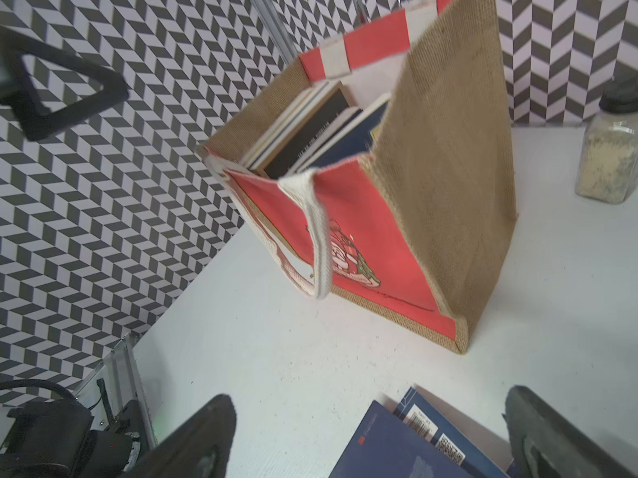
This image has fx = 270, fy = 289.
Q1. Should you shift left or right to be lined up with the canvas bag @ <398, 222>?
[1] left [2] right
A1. [2]

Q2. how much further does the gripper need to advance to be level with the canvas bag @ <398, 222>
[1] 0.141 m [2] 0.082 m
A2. [2]

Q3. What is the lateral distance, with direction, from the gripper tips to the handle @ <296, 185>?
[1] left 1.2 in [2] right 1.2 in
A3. [1]

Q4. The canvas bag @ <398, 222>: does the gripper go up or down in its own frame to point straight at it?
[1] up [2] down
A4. [1]

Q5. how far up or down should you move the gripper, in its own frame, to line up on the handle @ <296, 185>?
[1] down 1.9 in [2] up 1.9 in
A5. [2]

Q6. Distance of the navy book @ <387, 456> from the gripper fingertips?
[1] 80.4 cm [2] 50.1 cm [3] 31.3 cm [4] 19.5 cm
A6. [4]

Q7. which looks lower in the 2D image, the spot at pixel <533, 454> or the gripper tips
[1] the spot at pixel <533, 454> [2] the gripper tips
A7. [1]

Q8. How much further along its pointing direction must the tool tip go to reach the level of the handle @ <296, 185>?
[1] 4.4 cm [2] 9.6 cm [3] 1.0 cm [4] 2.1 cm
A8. [2]

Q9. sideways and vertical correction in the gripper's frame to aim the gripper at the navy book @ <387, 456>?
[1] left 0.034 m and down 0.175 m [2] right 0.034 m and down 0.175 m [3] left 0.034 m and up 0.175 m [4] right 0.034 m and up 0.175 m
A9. [2]

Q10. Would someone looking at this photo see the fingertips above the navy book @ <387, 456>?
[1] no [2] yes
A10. [2]

